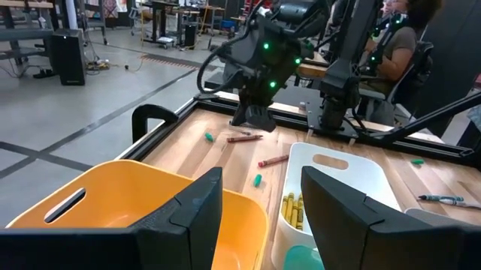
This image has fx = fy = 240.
I want to touch the orange bin @ (x=129, y=187). How should I move, in my own frame?
0.149 m left, 0.105 m down and 0.161 m forward.
Relative to the hand, does the white bin @ (x=363, y=176) fall on the left or right?
Right.
How far forward along the gripper's axis does the white bin @ (x=363, y=176) sit relative to the gripper's fingertips?
About 0.246 m.
